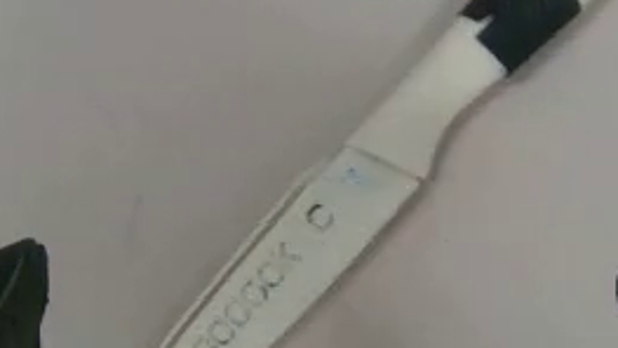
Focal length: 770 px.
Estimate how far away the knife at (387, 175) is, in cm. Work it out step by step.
Actual size ≈ 2.4 cm
Edges: (349, 139), (409, 195)
Size in pixels = sqrt((409 - 349)^2 + (195 - 139)^2) = 82 px
Depth = focal length * actual size / size in pixels = 770 * 2.4 / 82 = 22.5 cm
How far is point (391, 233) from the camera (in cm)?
22.4
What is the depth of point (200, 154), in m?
0.233
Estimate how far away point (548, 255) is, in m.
0.217
